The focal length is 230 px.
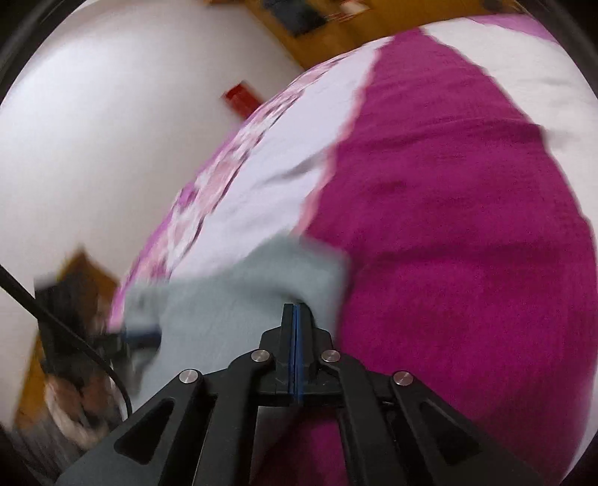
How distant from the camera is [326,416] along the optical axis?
8.1cm

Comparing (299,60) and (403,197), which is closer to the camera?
(403,197)

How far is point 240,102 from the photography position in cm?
183.0

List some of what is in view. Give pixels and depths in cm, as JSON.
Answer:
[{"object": "pants", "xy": [224, 299], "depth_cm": 16.9}]

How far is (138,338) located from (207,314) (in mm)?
120

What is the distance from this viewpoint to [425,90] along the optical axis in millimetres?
178

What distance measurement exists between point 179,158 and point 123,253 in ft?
2.771

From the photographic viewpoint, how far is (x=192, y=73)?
151.8 cm

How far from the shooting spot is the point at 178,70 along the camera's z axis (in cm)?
141.4

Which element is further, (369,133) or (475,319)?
(369,133)

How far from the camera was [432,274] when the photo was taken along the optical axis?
8.8 cm

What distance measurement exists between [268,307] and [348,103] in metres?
0.289

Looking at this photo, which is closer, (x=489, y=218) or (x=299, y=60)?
(x=489, y=218)

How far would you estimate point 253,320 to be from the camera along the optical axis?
0.140 meters

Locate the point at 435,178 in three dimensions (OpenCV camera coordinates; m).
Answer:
(0.081, -0.043, 0.113)

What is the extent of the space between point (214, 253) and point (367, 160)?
17.7 centimetres

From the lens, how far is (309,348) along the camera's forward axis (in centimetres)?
8.5

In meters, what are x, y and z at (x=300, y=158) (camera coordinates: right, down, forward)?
(0.002, -0.103, 0.241)
